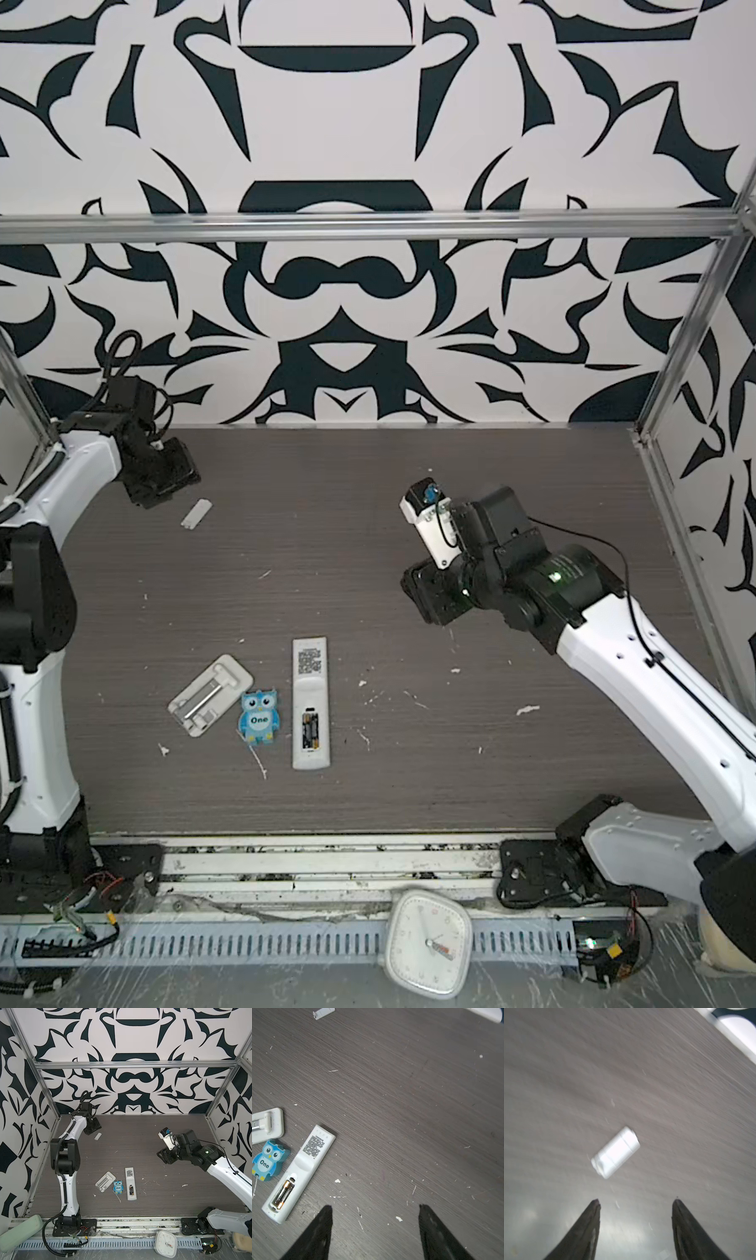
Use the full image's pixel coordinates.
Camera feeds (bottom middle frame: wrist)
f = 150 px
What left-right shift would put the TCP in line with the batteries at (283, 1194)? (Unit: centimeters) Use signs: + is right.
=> -17.4
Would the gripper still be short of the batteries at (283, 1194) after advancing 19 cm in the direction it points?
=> No.
